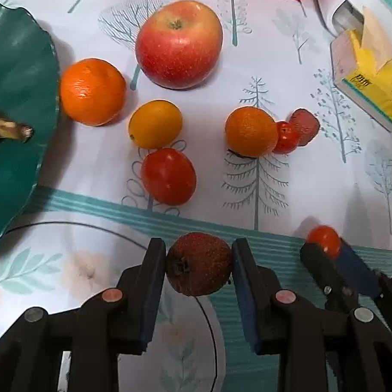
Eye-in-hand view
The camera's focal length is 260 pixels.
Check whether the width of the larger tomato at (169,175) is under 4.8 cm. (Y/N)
Y

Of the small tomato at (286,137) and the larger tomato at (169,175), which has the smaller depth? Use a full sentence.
Between the small tomato at (286,137) and the larger tomato at (169,175), the lens is nearest to the larger tomato.

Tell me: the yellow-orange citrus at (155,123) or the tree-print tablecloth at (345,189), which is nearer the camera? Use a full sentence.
Weighing the yellow-orange citrus at (155,123) against the tree-print tablecloth at (345,189) for camera distance, the nearer is the yellow-orange citrus.

